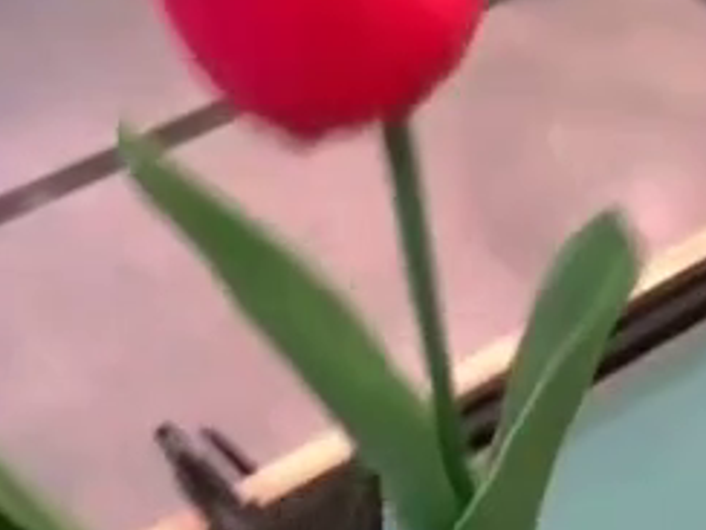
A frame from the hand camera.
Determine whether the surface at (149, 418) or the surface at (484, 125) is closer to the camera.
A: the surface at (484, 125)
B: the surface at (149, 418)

B

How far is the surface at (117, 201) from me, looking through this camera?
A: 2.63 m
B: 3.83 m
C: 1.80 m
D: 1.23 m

C

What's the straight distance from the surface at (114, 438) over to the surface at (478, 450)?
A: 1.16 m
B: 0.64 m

A

